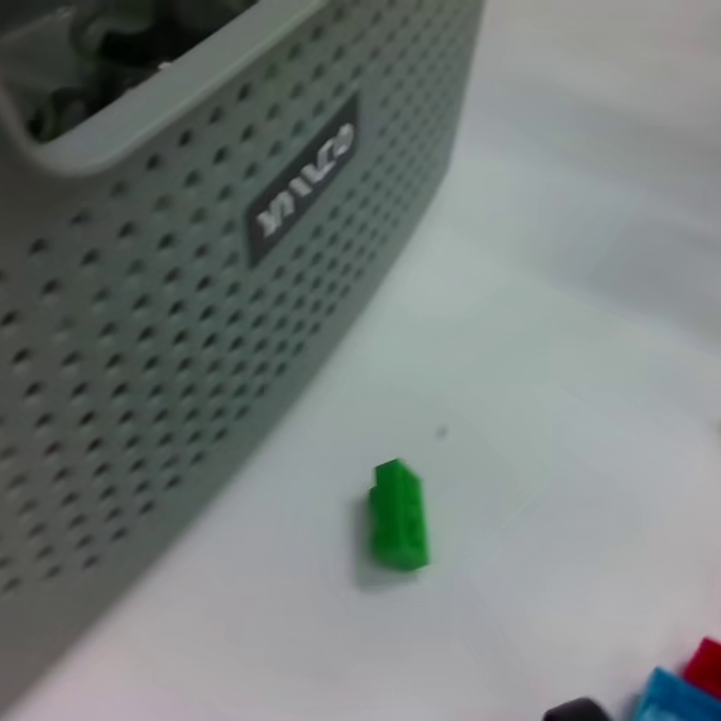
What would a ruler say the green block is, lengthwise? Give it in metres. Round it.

0.03 m

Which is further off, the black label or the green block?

the green block

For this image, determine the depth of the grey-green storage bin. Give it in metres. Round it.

0.19 m

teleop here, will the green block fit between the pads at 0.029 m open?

yes

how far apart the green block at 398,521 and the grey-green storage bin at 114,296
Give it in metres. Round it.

0.13 m

